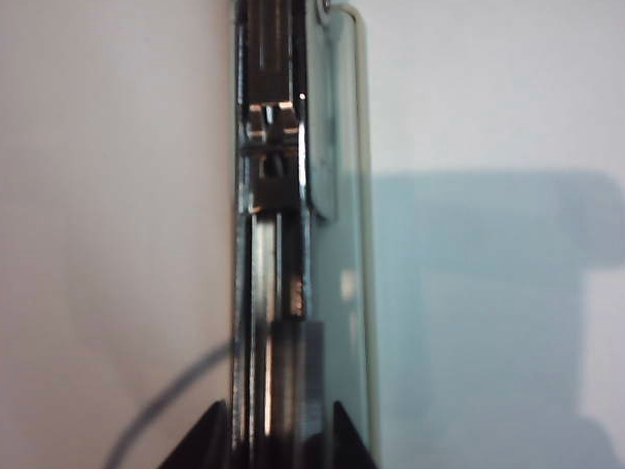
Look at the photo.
Give the depth of the spot at pixel 288,199 relative to the camera. Round it. Don't use digits.
=> Four inches.
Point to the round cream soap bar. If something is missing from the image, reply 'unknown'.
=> unknown
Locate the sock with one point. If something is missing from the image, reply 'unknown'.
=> unknown
In this picture, how far from the camera is the spot at pixel 267,253? Round it. Don't use digits.
=> Four inches.
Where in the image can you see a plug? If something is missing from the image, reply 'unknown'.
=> unknown
Where in the image can you see a stapler? If something is missing from the image, reply 'unknown'.
=> 285,243
